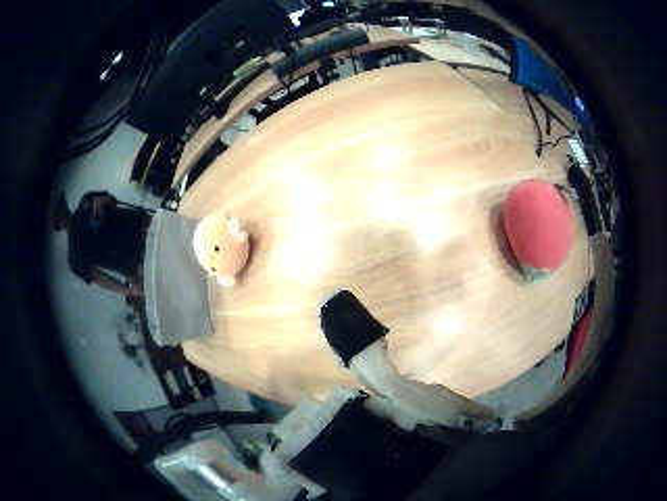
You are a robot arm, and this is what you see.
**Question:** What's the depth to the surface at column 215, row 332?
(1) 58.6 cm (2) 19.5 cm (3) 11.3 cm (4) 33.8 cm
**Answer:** 4

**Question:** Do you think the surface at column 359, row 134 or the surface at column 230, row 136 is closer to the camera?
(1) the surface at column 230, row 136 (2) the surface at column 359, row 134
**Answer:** 2

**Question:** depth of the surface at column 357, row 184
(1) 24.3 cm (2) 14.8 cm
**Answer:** 1

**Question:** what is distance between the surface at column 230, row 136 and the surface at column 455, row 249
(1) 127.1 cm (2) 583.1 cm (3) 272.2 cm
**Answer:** 3

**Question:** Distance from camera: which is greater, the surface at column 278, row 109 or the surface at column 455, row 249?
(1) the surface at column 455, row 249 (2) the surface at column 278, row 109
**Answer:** 2

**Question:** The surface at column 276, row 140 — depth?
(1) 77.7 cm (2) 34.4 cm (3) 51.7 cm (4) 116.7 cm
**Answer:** 2

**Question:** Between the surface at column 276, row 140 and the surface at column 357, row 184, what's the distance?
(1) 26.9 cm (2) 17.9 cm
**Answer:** 1

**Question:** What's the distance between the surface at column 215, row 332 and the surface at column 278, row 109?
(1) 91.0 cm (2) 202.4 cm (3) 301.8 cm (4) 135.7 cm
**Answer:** 4

